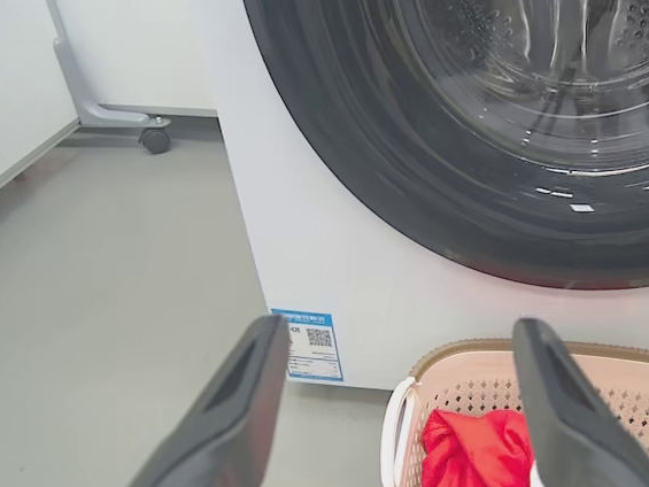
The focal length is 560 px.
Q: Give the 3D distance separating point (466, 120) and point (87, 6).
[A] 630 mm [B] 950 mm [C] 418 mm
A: [B] 950 mm
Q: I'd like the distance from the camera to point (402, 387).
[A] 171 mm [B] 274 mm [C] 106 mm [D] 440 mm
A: [D] 440 mm
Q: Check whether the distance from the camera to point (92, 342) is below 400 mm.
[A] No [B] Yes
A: [A] No
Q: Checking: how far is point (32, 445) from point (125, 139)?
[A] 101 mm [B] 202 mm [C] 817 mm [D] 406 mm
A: [C] 817 mm
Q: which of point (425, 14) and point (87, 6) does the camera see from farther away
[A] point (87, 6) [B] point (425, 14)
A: [A] point (87, 6)
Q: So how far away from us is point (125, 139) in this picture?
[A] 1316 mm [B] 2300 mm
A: [A] 1316 mm
